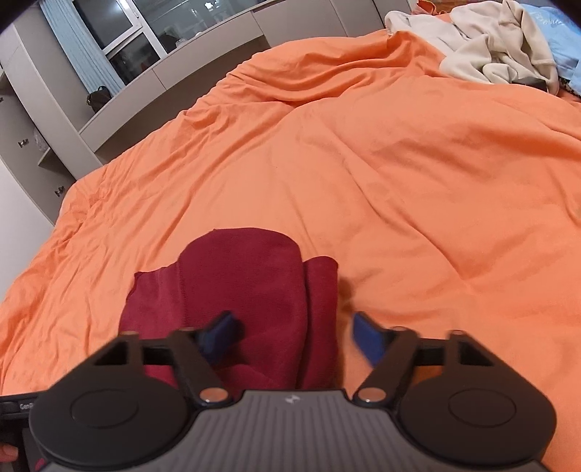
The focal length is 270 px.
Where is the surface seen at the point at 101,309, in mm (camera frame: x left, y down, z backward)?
(343, 103, -384)

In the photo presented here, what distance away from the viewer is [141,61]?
5.236 feet

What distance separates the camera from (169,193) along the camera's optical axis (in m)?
0.553

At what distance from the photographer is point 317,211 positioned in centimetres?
28.6

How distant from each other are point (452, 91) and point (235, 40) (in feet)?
4.928

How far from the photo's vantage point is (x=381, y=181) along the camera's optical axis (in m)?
0.266

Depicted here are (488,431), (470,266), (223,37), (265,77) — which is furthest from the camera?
(223,37)

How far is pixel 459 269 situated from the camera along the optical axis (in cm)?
18.2

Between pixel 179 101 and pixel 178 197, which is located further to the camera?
pixel 179 101

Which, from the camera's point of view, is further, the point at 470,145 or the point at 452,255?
the point at 470,145

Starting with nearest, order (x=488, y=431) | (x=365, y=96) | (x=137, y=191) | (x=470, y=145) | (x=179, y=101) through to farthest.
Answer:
(x=488, y=431), (x=470, y=145), (x=365, y=96), (x=137, y=191), (x=179, y=101)

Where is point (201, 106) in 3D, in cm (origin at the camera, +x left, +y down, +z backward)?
(28.2, -44.8, -70.6)

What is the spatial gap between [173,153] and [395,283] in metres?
0.742

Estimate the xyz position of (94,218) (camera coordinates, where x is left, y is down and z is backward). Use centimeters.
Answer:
(79.4, -13.4, -85.5)

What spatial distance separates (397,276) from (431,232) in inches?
2.03

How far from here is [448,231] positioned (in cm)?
20.1

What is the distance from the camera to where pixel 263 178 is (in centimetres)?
38.8

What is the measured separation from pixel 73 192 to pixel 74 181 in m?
1.180

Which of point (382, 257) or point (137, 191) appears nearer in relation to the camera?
point (382, 257)

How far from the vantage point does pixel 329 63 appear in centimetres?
55.5

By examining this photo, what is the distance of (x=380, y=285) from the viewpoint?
0.651ft

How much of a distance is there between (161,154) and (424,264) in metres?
0.816

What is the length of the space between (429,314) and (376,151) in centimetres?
21.5
